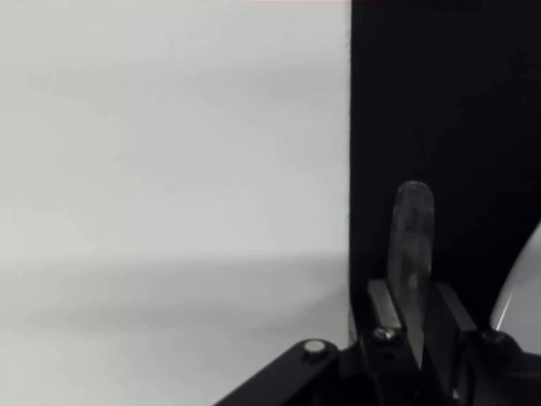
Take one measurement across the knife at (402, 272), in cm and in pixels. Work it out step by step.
Actual size ≈ 1.5 cm
Edges: (386, 271), (430, 275)
Size in the image = √((430 - 386)² + (275 - 271)²) = 44 px
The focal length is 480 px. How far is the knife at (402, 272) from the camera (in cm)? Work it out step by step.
Depth = focal length × actual size / size in the image = 480 × 1.5 / 44 = 16.4 cm
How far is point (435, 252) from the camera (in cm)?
16.2
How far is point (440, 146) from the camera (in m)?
0.146
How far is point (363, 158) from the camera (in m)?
0.148
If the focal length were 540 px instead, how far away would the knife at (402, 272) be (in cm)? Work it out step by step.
Depth = focal length × actual size / size in the image = 540 × 1.5 / 44 = 18.4 cm
